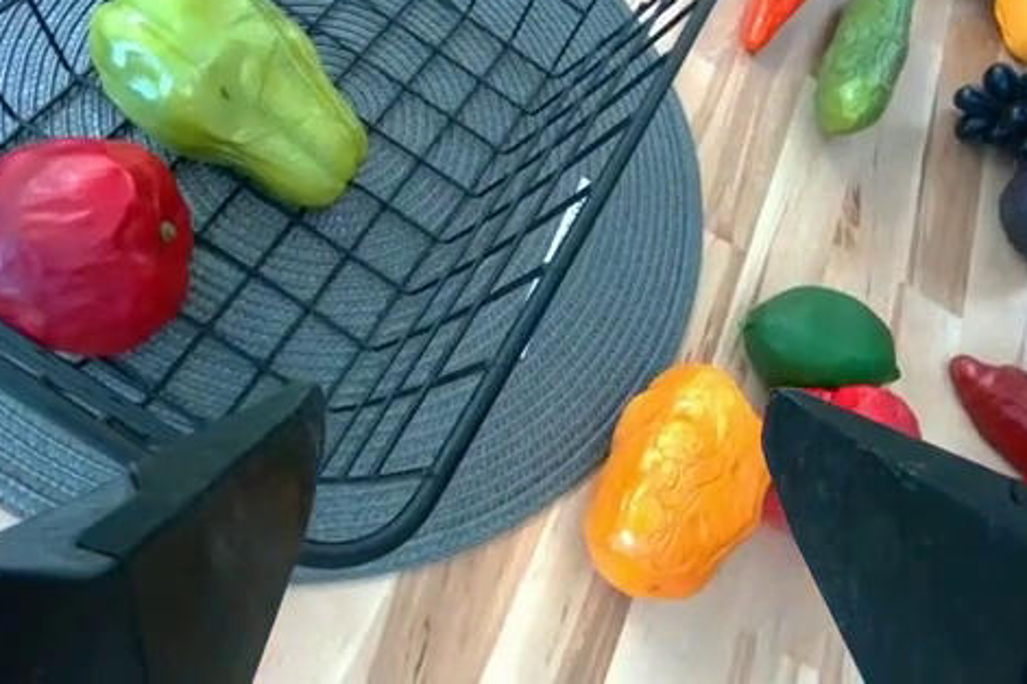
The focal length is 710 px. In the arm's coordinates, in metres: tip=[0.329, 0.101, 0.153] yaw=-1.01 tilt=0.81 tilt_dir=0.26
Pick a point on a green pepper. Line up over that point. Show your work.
Green pepper: pixel (221, 79)
Going straight down, the gripper lands at: (389, 527)
Offset right in the image ≈ -0.075 m
Offset up in the image ≈ 0.137 m
Image right, in the arm's axes = (cos(yaw), sin(yaw)) = (cos(-1.01), sin(-1.01)) = (0.532, -0.847)
Image up, in the arm's axes = (-sin(yaw), cos(yaw)) = (0.847, 0.532)
Move = offset right × image right + offset up × image up = -0.075 × (0.532, -0.847) + 0.137 × (0.847, 0.532) = (0.076, 0.136) m
Goal = tip + move = (0.329, 0.101) + (0.076, 0.136) = (0.405, 0.237) m
Length of the move = √(0.076² + 0.136²) = 0.156 m
Already lined up (within 0.02 m)? 0.156 ≥ 0.02, so no
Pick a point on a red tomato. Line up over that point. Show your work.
Red tomato: pixel (79, 245)
Going straight down, the gripper lands at: (389, 527)
Offset right in the image ≈ -0.103 m
Offset up in the image ≈ 0.067 m
Image right, in the arm's axes = (cos(yaw), sin(yaw)) = (cos(-1.01), sin(-1.01)) = (0.532, -0.847)
Image up, in the arm's axes = (-sin(yaw), cos(yaw)) = (0.847, 0.532)
Move = offset right × image right + offset up × image up = -0.103 × (0.532, -0.847) + 0.067 × (0.847, 0.532) = (0.002, 0.123) m
Goal = tip + move = (0.329, 0.101) + (0.002, 0.123) = (0.331, 0.224) m
Length of the move = √(0.002² + 0.123²) = 0.123 m
Already lined up (within 0.02 m)? 0.123 ≥ 0.02, so no
